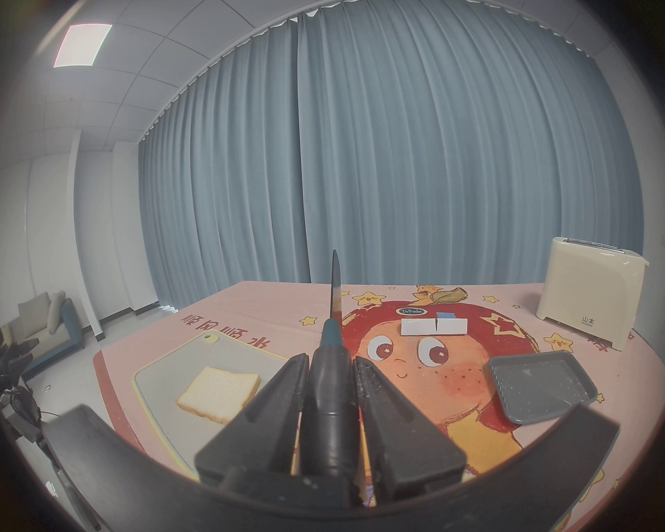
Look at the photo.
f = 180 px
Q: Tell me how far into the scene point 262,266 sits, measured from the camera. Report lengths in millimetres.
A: Roughly 1298 millimetres from the viewpoint.
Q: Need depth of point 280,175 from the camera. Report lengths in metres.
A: Estimated at 1.052 metres.
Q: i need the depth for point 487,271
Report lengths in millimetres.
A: I'd say 817 millimetres.
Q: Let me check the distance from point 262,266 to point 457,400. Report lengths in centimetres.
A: They're about 133.9 centimetres apart.
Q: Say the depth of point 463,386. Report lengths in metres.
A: Point 463,386 sits about 0.163 metres away.
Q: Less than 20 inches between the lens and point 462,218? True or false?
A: False.
